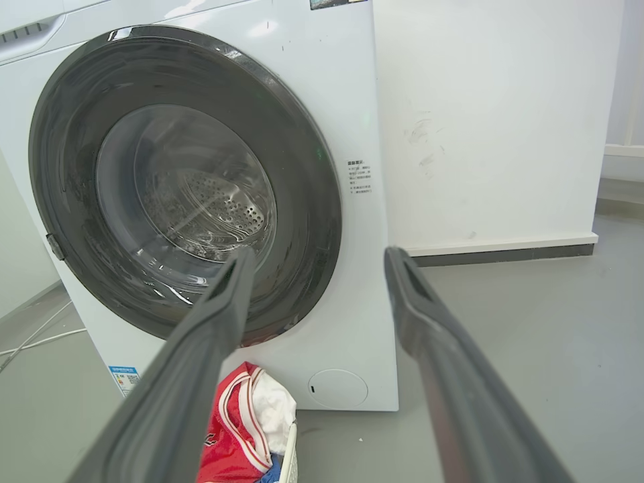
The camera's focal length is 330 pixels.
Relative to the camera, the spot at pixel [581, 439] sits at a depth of 57.0 centimetres.
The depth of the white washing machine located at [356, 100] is 41.4 centimetres.
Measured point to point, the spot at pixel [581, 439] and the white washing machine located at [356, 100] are 68.2 centimetres apart.
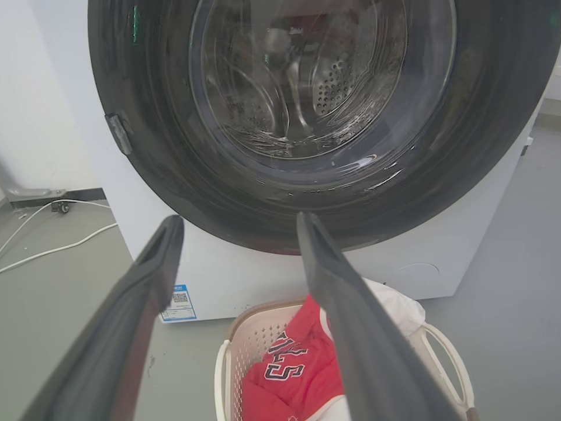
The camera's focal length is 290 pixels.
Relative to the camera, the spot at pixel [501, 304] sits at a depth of 63.5 centimetres.
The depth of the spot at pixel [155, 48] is 27.8 centimetres.
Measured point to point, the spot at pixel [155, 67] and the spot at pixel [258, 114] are 14.3 centimetres apart.
